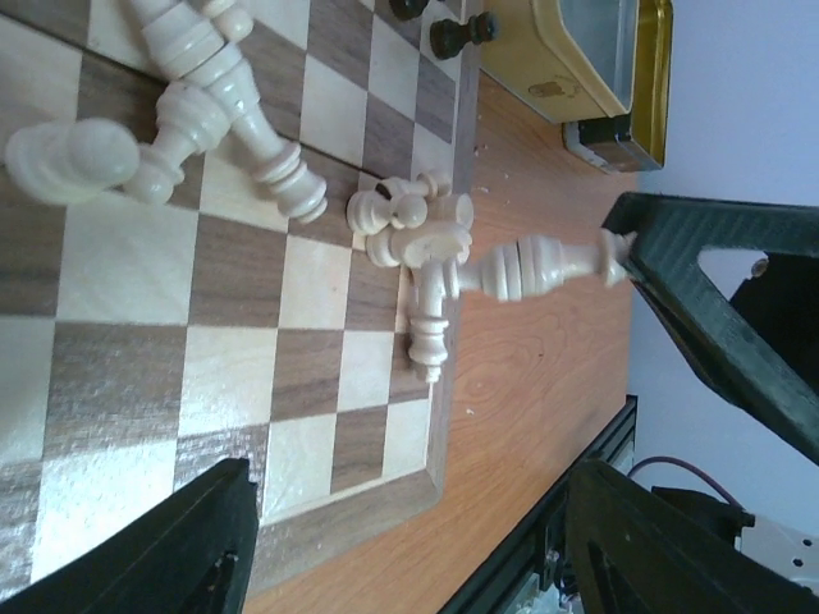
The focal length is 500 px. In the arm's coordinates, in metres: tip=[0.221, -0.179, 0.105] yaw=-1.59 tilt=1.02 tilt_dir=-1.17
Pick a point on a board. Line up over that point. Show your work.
Board: at (183, 335)
Spot straight below the gripper: (197, 426)
Offset right in the picture ≈ -0.003 m
Offset up in the picture ≈ 0.025 m
Picture right, in the arm's axes = (cos(yaw), sin(yaw)) = (cos(-1.59), sin(-1.59)) = (-0.019, -1.000)
Picture up, in the arm's axes = (-sin(yaw), cos(yaw)) = (1.000, -0.019)
Move = offset right × picture right + offset up × picture up = -0.003 × (-0.019, -1.000) + 0.025 × (1.000, -0.019) = (0.025, 0.003) m
Goal = tip + move = (0.221, -0.179) + (0.025, 0.003) = (0.246, -0.176) m
Length of the move = √(0.025² + 0.003²) = 0.025 m
Lined up already (within 0.02 m)? 0.025 ≥ 0.02, so no
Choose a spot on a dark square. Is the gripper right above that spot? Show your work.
Dark square: at (239, 256)
Spot straight below the gripper: (197, 426)
Offset right in the picture ≈ 0.014 m
Offset up in the picture ≈ 0.045 m
Picture right, in the arm's axes = (cos(yaw), sin(yaw)) = (cos(-1.59), sin(-1.59)) = (-0.019, -1.000)
Picture up, in the arm's axes = (-sin(yaw), cos(yaw)) = (1.000, -0.019)
Move = offset right × picture right + offset up × picture up = 0.014 × (-0.019, -1.000) + 0.045 × (1.000, -0.019) = (0.045, -0.015) m
Goal = tip + move = (0.221, -0.179) + (0.045, -0.015) = (0.266, -0.194) m
Length of the move = √(0.045² + (-0.015)²) = 0.047 m
Lined up (within 0.02 m)? 0.047 ≥ 0.02, so no
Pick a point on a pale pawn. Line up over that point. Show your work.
Pale pawn: at (64, 163)
Spot straight below the gripper: (197, 426)
Offset right in the picture ≈ -0.036 m
Offset up in the picture ≈ 0.061 m
Picture right, in the arm's axes = (cos(yaw), sin(yaw)) = (cos(-1.59), sin(-1.59)) = (-0.019, -1.000)
Picture up, in the arm's axes = (-sin(yaw), cos(yaw)) = (1.000, -0.019)
Move = offset right × picture right + offset up × picture up = -0.036 × (-0.019, -1.000) + 0.061 × (1.000, -0.019) = (0.062, 0.035) m
Goal = tip + move = (0.221, -0.179) + (0.062, 0.035) = (0.283, -0.144) m
Length of the move = √(0.062² + 0.035²) = 0.071 m
Lined up already (within 0.02 m)? 0.071 ≥ 0.02, so no
